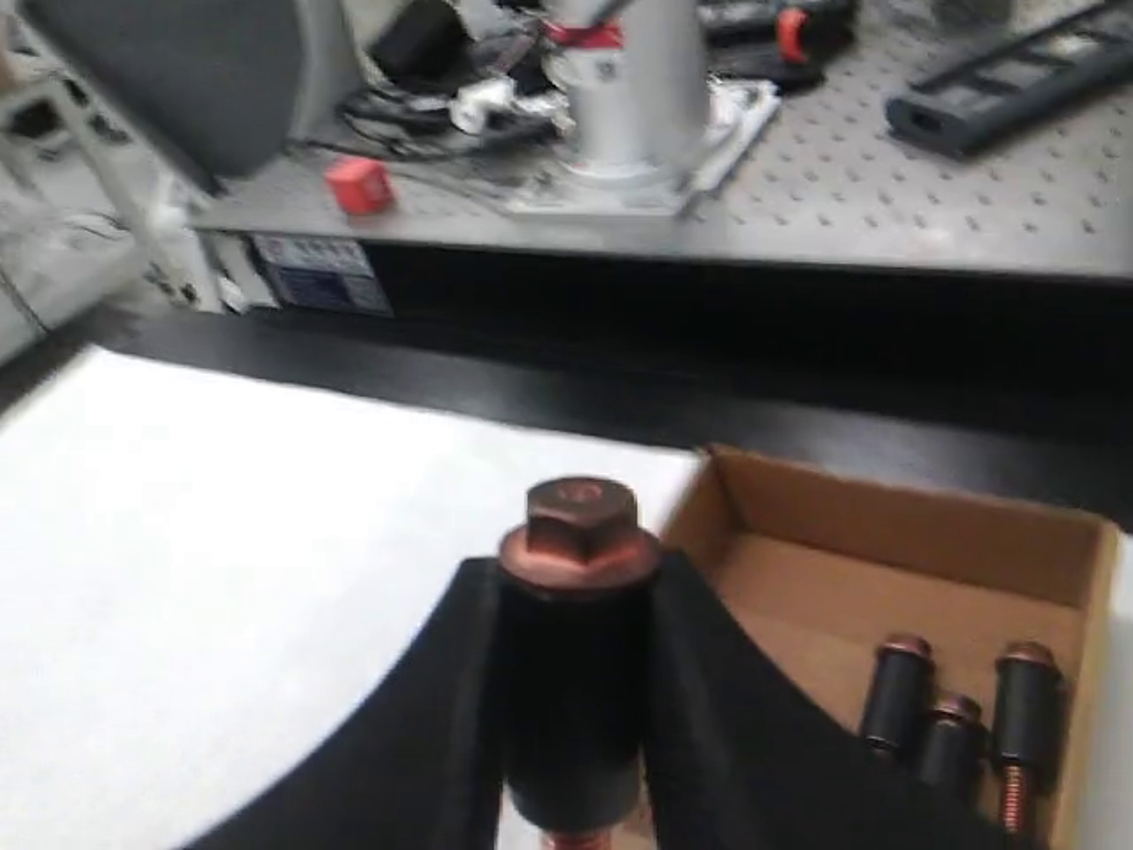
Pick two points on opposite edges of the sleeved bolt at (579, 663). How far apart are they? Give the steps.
Actual size ≈ 1.6 cm
Endpoints: (510, 663), (643, 663)
Size in the image = 643 − 510 = 133 px
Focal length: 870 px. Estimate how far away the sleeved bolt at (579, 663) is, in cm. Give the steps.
Depth = focal length × actual size ÷ size in the image = 870 × 1.6 ÷ 133 = 10.5 cm
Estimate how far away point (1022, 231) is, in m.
0.43
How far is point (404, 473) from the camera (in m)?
0.48
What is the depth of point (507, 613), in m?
0.10
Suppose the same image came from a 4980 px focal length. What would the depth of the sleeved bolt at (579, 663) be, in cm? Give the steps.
Depth = focal length × actual size ÷ size in the image = 4980 × 1.6 ÷ 133 = 59.9 cm
